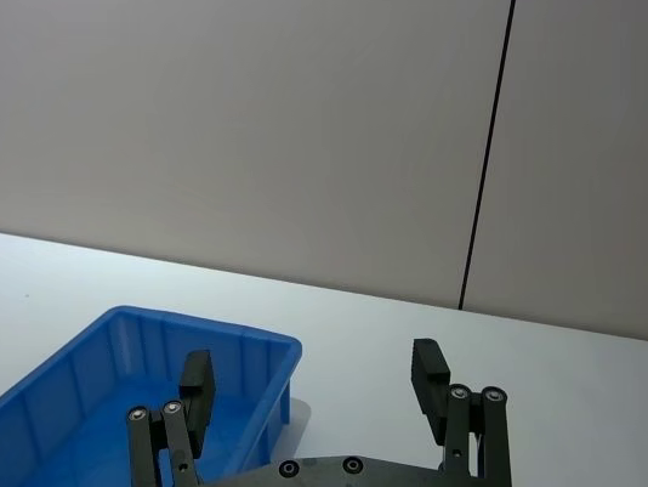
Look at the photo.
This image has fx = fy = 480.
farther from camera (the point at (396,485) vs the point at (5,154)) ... The point at (5,154).
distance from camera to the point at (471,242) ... 0.55 metres.
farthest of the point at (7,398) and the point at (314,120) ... The point at (314,120).
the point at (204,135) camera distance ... 0.59 metres.
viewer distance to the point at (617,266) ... 0.51 metres.
